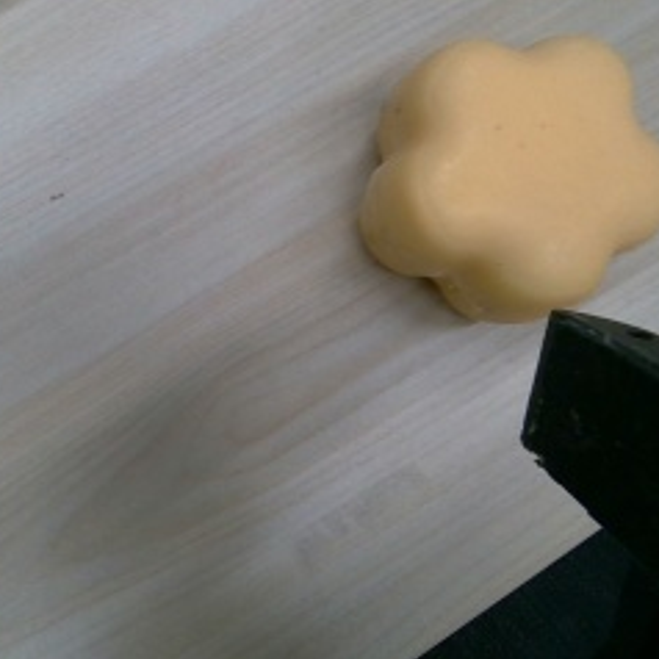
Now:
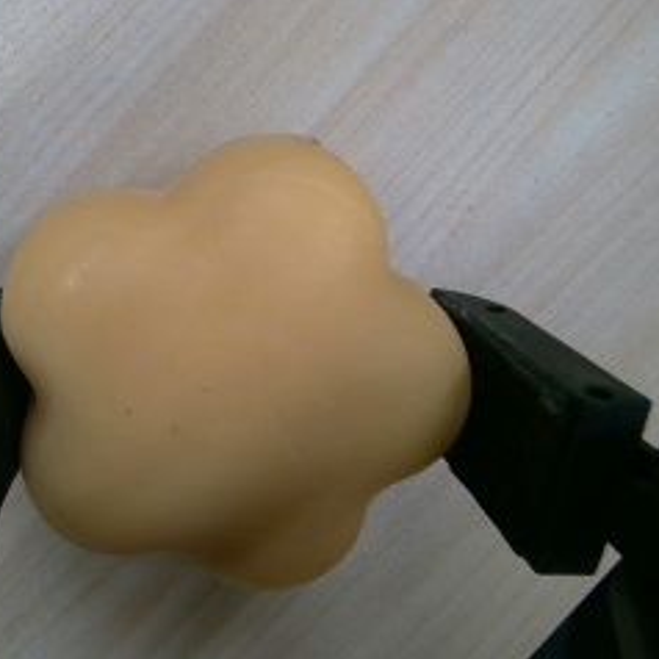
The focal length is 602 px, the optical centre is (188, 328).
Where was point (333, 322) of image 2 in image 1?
[599, 143]
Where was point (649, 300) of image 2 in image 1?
out of view
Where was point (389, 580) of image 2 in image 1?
hidden
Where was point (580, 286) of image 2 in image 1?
out of view
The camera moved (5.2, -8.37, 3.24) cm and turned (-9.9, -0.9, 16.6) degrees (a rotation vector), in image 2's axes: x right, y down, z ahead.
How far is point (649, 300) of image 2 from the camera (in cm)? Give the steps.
Same point in image 1: out of view, so can't triangulate
Depth: about 12.0 cm
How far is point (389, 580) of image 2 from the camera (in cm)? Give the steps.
Same point in image 1: hidden, so can't triangulate
Depth: about 12.0 cm
